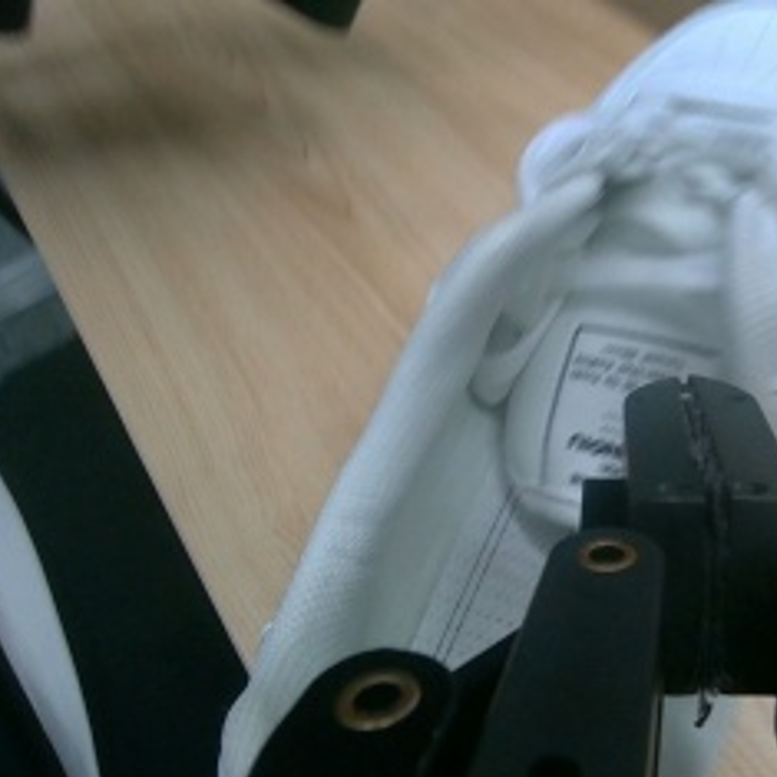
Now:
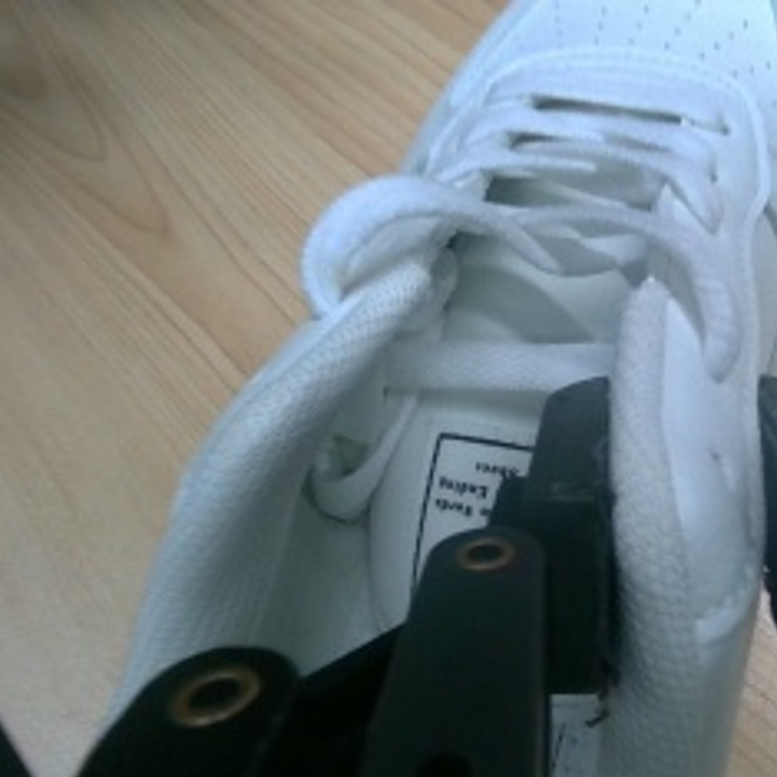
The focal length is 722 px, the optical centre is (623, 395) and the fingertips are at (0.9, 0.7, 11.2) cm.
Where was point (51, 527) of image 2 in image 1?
[241, 418]
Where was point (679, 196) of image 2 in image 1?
[769, 167]
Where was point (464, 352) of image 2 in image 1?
[604, 264]
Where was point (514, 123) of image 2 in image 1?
[655, 111]
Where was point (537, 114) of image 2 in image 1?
[671, 111]
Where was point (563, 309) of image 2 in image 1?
[681, 235]
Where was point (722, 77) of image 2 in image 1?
out of view
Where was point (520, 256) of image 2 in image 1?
[654, 191]
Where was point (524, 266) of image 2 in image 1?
[655, 201]
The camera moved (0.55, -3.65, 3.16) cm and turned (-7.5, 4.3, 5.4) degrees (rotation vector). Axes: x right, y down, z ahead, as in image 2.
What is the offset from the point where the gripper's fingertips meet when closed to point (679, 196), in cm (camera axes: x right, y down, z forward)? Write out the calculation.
Match in image 1: (769, 167)
Lens distortion: small
Corrected for the turn = (769, 167) rotated by (7.5, -4.3, -5.4) degrees = (692, 50)
Disparity in y = 50 - 196 = -146 px
Pixels from centre = 50 - 395 = -345 px
Depth = (focal length * move down - pixels from centre * move ahead) / disparity = (722 * (-3.65) - (-345) * 3.16) / (-146) = (-2635.3 - (-1090.2)) / (-146) = -1545.1 / (-146) = 10.6 cm
Right of the camera = (x - centre x) * depth / focal length = (679 - 623) * 10.6 / 722 = 0.8 cm
Down from the camera = (y - centre y) * depth / focal length = (196 - 395) * 10.6 / 722 = -2.9 cm
From the fingertips = (right, down, depth) - fingertips = (0.8, -2.9, 10.6) - (0.9, 0.7, 11.2) = (-0.1, -3.6, -0.6) cm
Between the fingers? no
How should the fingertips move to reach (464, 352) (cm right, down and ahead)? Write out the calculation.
Match in image 1: (604, 264)
Lens distortion: small
Corrected for the turn = (604, 264) rotated by (7.5, -4.3, -5.4) degrees = (531, 168)
Disparity in y = 168 - 352 = -184 px
Pixels from centre = 168 - 395 = -227 px
Depth = (focal length * move down - pixels from centre * move ahead) / disparity = (722 * (-3.65) - (-227) * 3.16) / (-184) = (-2635.3 - (-717.32)) / (-184) = -1917.98 / (-184) = 10.4 cm
Right of the camera = (x - centre x) * depth / focal length = (464 - 623) * 10.4 / 722 = -2.3 cm
Down from the camera = (y - centre y) * depth / focal length = (352 - 395) * 10.4 / 722 = -0.6 cm
From the fingertips = (right, down, depth) - fingertips = (-2.3, -0.6, 10.4) - (0.9, 0.7, 11.2) = (-3.2, -1.3, -0.8) cm
Between the fingers? maybe
